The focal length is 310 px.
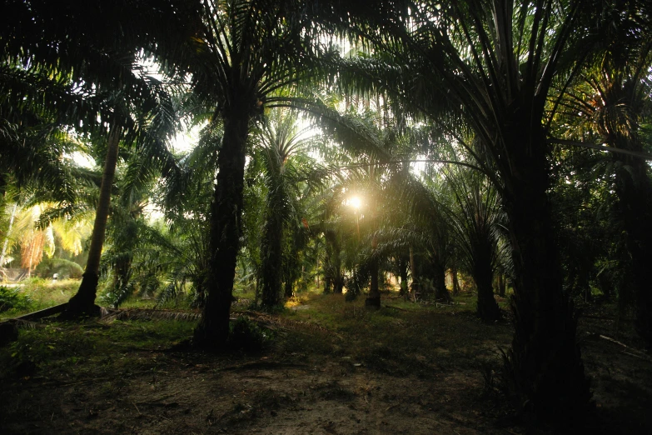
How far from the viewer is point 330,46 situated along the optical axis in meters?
6.20

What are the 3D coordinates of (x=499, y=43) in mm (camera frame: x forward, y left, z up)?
(4148, -2318, 2323)

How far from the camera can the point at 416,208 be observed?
7598mm

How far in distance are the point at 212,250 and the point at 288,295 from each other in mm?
9143

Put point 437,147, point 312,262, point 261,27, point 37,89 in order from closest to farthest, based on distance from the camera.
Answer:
1. point 261,27
2. point 37,89
3. point 437,147
4. point 312,262

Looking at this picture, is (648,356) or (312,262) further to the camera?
(312,262)

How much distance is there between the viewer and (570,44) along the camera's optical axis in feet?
17.1

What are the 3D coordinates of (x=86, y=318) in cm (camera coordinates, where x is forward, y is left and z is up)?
(691, 535, -226)

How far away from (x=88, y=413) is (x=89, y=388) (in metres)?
0.67

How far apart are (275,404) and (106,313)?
6242 millimetres

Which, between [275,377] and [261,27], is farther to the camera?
[261,27]

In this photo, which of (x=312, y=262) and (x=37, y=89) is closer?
(x=37, y=89)

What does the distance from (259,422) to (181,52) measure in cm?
530

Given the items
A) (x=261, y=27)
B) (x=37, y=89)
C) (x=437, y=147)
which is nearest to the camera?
(x=261, y=27)

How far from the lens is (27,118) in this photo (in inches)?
264

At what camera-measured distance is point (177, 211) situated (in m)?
8.98

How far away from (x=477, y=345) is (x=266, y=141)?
7797mm

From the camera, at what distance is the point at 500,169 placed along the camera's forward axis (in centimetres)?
400

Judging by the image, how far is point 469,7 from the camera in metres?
4.23

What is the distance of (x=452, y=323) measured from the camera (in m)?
8.80

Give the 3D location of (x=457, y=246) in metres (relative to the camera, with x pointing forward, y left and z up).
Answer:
(10.49, -4.45, -0.97)

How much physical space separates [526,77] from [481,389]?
3.91 metres

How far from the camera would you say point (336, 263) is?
1752cm
